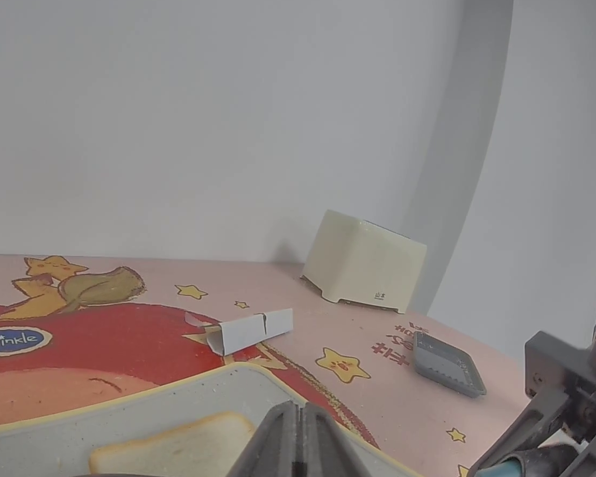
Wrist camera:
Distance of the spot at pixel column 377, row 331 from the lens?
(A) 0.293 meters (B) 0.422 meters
(B) 0.422 meters

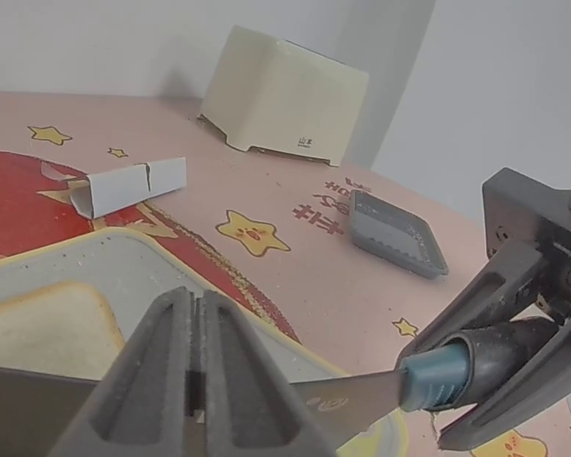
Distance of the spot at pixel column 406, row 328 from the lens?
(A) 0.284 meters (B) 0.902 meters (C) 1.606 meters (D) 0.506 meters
(A) 0.284 meters

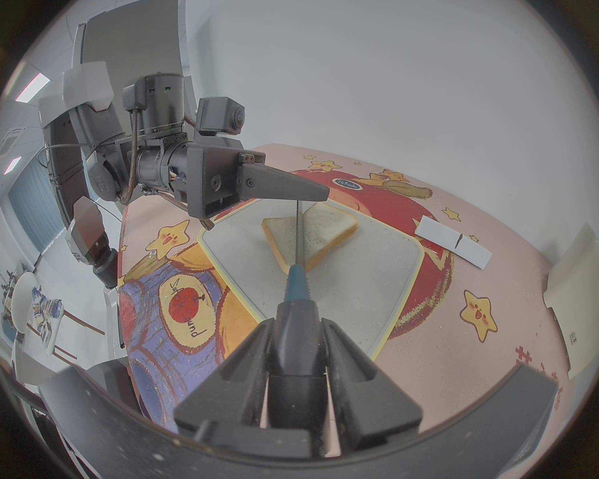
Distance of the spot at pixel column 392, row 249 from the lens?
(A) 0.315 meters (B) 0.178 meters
(B) 0.178 meters

